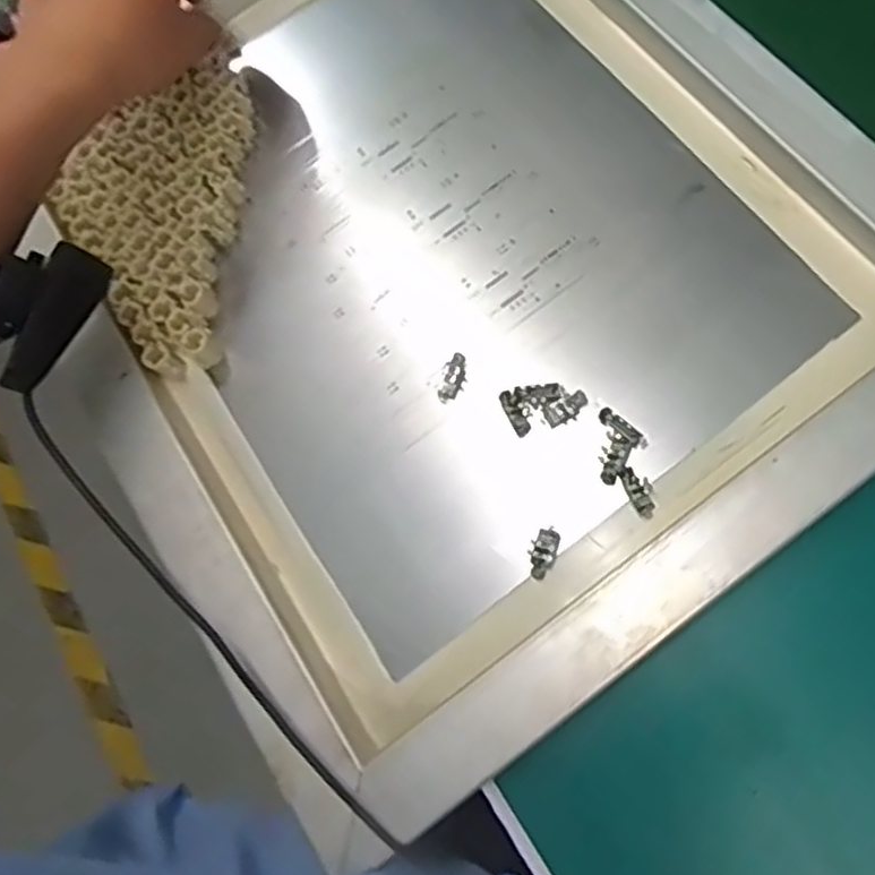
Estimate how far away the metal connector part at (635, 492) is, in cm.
39.3
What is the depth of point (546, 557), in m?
0.385
